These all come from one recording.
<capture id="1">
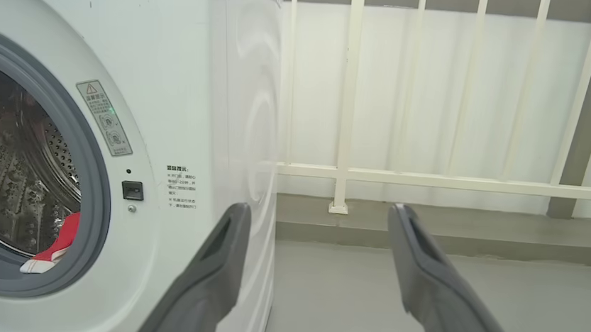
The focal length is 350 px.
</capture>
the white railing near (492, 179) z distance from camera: 1.28 meters
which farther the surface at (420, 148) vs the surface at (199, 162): the surface at (420, 148)
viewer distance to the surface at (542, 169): 1.28 meters
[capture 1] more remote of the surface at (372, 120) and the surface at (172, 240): the surface at (372, 120)
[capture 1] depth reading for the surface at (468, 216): 1.35 meters
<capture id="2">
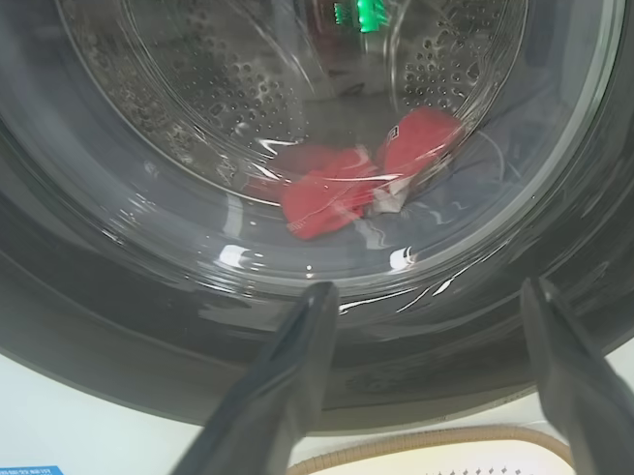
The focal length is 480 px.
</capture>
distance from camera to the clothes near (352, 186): 0.36 meters
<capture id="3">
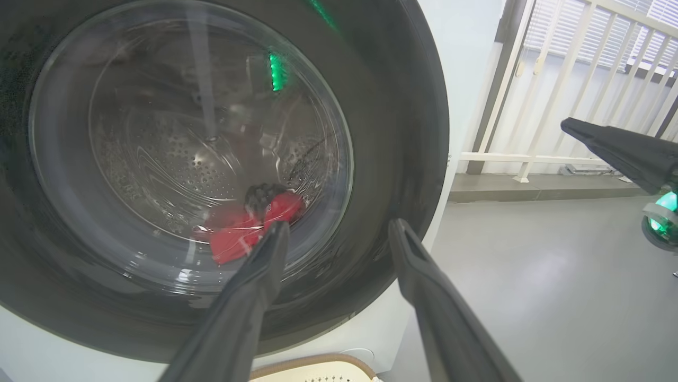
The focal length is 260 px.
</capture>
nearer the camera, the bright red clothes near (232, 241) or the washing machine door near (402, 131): the washing machine door
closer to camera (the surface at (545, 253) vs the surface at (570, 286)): the surface at (570, 286)
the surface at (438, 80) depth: 0.23 meters
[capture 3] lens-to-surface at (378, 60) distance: 0.22 meters
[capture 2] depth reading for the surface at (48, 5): 0.28 meters
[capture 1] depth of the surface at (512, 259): 1.20 meters
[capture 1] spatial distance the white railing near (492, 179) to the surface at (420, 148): 0.30 meters
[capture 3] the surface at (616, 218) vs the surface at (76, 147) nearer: the surface at (76, 147)
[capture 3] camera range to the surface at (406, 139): 0.25 meters
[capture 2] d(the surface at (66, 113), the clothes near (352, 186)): 0.18 meters
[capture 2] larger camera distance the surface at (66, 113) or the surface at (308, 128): the surface at (308, 128)
